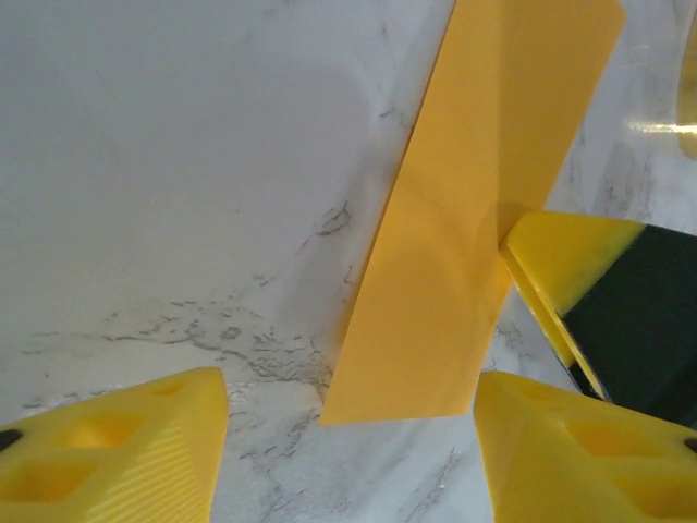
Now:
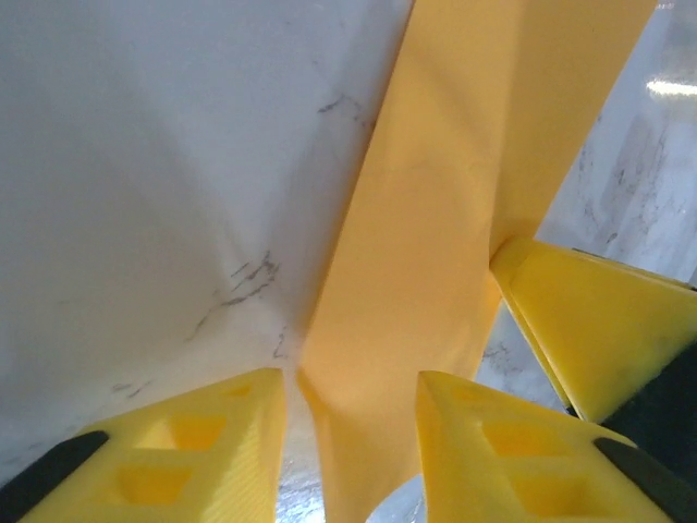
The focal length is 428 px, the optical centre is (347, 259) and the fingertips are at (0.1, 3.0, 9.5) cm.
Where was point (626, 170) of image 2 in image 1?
[615, 188]
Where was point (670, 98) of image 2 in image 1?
[651, 130]
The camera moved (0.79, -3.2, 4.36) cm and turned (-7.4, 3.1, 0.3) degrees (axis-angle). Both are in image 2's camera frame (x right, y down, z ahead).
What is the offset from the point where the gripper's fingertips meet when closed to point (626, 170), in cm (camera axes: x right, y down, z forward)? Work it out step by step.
Same point in image 1: (615, 188)
Lens distortion: small
Corrected for the turn = (615, 188) rotated by (7.4, -3.1, -0.3) degrees = (591, 132)
Parallax in y = 132 - 170 = -38 px
Pixels from centre = 132 - 259 = -127 px
Depth = (focal length * move down - pixels from centre * move ahead) / parallax = (428 * (-3.2) - (-127) * 4.36) / (-38) = (-1369.6 - (-553.72)) / (-38) = -815.88 / (-38) = 21.5 cm
Right of the camera ~ 14.2 cm
Down from the camera ~ -4.5 cm
From the fingertips = (right, down, depth) - fingertips = (14.2, -4.5, 21.5) - (0.1, 3.0, 9.5) = (14.1, -7.5, 12.0) cm
Between the fingers? no
